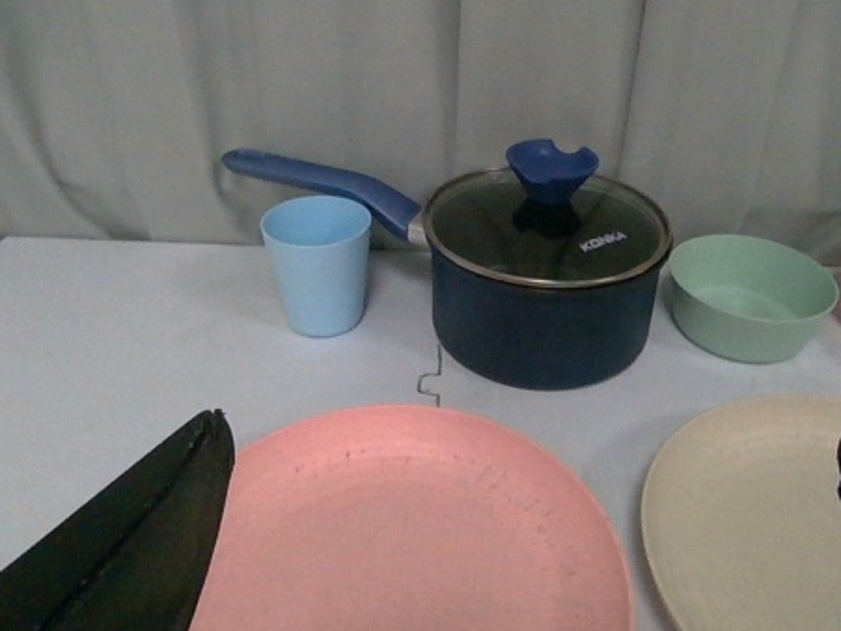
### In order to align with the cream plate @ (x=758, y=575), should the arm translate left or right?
right

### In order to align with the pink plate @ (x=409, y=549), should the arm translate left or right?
left

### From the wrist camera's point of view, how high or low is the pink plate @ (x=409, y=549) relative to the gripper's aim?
down by 252 mm

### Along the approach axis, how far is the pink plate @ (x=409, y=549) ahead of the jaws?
~181 mm

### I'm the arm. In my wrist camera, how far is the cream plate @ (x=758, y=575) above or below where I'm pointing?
down by 252 mm

